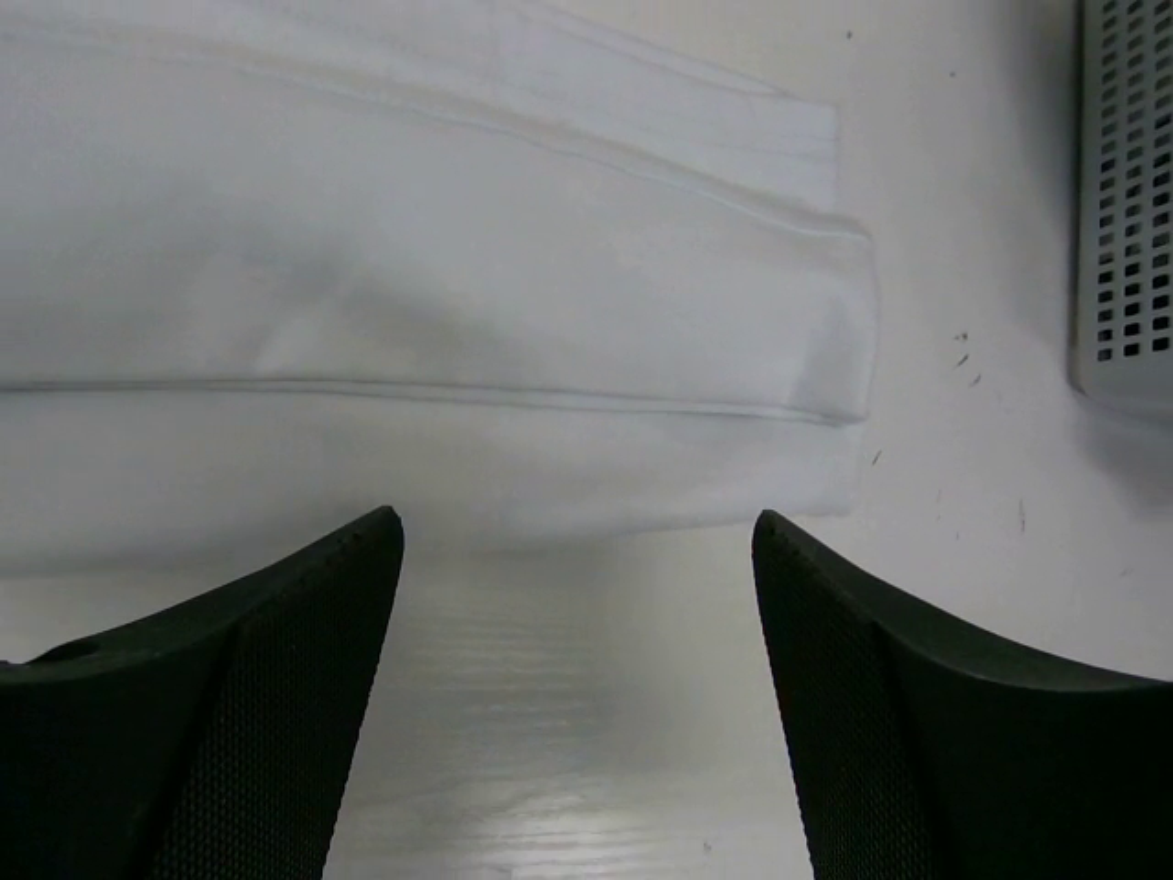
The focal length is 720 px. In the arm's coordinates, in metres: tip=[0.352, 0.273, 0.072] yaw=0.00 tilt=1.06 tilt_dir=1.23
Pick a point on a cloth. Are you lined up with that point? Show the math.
Cloth: pixel (495, 270)
Going straight down, the gripper lands at: (476, 521)
Gap right in the image ≈ 0.003 m
Gap up in the image ≈ 0.071 m
Image right, in the arm's axes = (cos(yaw), sin(yaw)) = (cos(0.00), sin(0.00)) = (1.000, 0.000)
Image up, in the arm's axes = (-sin(yaw), cos(yaw)) = (0.000, 1.000)
Move = gap right · image right + gap up · image up = 0.003 · (1.000, 0.000) + 0.071 · (0.000, 1.000) = (0.003, 0.071) m
Goal = tip + move = (0.352, 0.273) + (0.003, 0.071) = (0.355, 0.344) m
Distance to move = √(0.003² + 0.071²) = 0.071 m
Lined up (within 0.02 m)? 0.071 ≥ 0.02, so no
